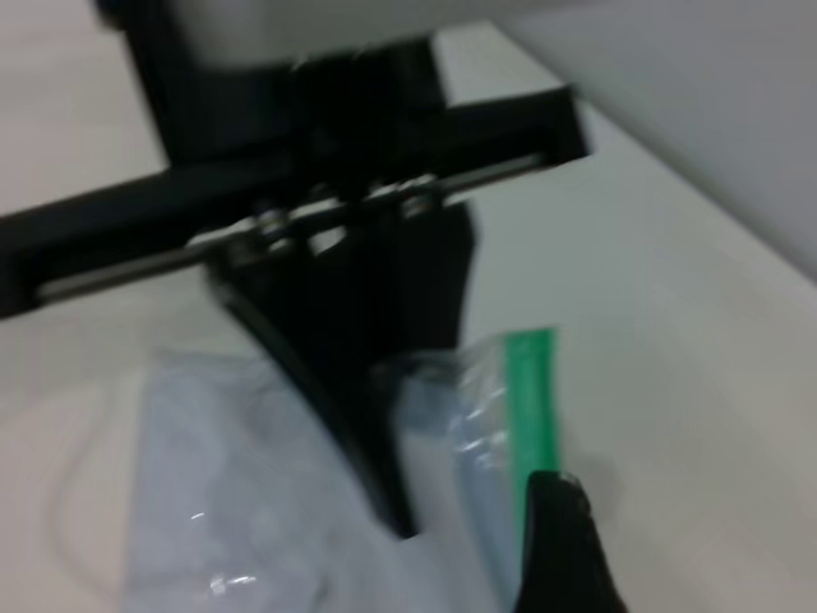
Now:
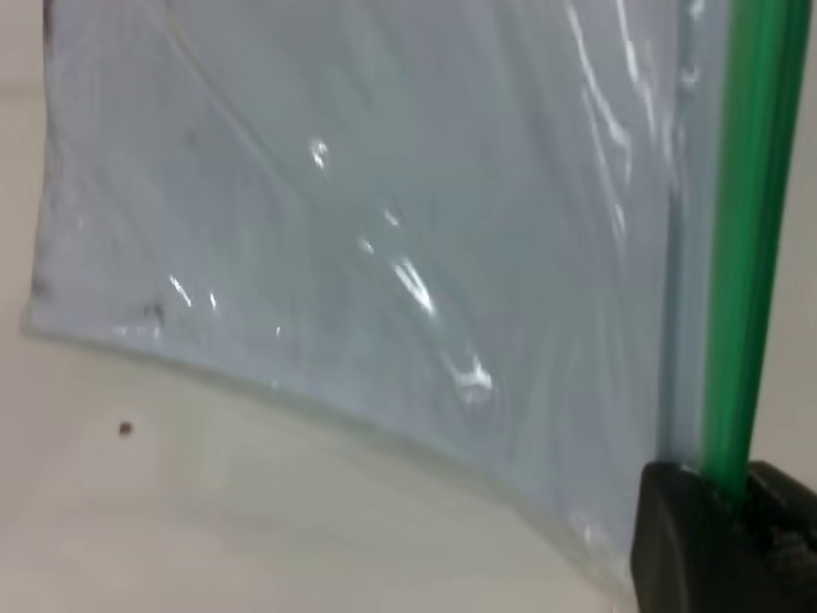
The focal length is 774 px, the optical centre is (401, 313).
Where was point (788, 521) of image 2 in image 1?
on the gripper
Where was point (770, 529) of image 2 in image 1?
on the gripper
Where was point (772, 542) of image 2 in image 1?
on the gripper
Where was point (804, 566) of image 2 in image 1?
on the gripper
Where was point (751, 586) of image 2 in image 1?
on the gripper
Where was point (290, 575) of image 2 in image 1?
out of view
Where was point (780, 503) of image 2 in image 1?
on the gripper
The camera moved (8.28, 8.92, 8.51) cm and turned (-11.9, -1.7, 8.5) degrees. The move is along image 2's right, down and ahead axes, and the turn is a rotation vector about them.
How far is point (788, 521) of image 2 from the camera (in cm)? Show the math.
In image 1: it moves with the camera, so can't triangulate
Depth by eye: about 10.4 cm
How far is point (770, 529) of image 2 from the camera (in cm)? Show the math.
In image 1: it moves with the camera, so can't triangulate
Depth by eye: about 10.3 cm
